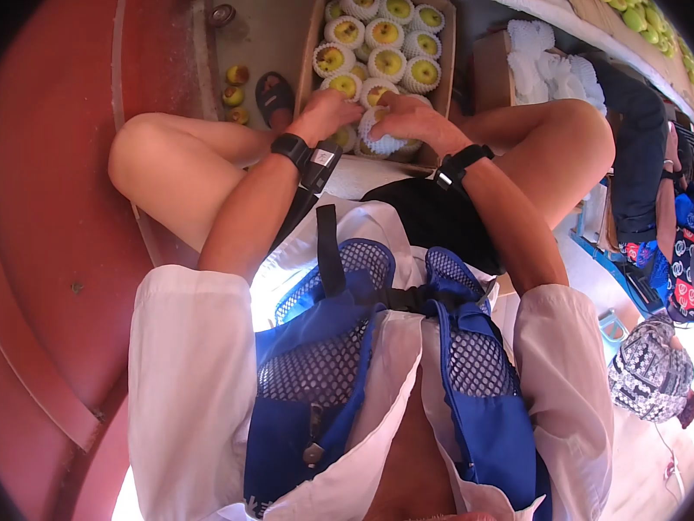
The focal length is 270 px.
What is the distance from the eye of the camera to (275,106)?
22.96 inches

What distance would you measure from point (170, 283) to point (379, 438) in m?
0.222

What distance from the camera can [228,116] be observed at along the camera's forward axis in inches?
23.32

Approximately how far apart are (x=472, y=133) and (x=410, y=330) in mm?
430

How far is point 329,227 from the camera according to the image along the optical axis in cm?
39.3

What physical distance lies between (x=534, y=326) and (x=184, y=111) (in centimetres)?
75.5

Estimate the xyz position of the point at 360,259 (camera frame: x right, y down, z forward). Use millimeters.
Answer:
(18, -1, 348)

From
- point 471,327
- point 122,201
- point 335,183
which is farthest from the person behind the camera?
point 335,183

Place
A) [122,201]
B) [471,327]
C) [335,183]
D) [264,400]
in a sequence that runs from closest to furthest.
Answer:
[264,400]
[471,327]
[122,201]
[335,183]

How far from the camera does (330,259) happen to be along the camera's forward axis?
0.347 m

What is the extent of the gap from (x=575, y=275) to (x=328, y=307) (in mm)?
1120

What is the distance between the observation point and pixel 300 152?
0.334m

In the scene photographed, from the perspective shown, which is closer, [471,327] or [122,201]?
[471,327]

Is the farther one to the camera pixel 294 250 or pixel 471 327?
pixel 294 250

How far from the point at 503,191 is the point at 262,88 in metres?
0.622

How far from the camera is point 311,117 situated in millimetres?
339

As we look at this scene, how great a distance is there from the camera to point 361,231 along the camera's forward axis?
1.299 ft

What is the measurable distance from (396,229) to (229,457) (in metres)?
0.342

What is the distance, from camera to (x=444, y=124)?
0.943 ft

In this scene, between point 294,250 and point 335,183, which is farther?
point 335,183

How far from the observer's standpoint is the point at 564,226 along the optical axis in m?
0.747

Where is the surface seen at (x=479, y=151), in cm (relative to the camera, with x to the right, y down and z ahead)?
(16.9, -14.1, 29.0)

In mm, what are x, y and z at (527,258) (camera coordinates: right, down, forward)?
(211, -5, 261)
